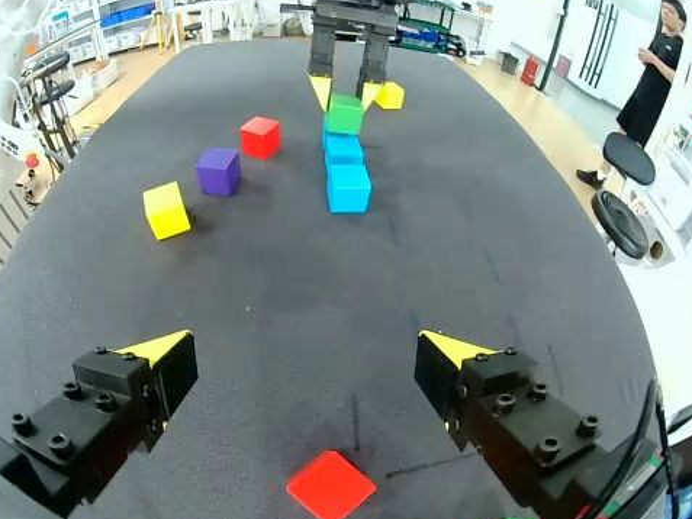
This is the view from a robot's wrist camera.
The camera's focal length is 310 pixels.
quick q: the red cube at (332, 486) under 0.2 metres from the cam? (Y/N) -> Y
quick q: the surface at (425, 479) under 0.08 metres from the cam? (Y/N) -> N
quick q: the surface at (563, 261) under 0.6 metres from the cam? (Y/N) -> Y
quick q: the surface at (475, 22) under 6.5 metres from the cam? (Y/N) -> Y
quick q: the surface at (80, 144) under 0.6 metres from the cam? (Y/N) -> N
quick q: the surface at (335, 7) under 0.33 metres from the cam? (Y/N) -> Y
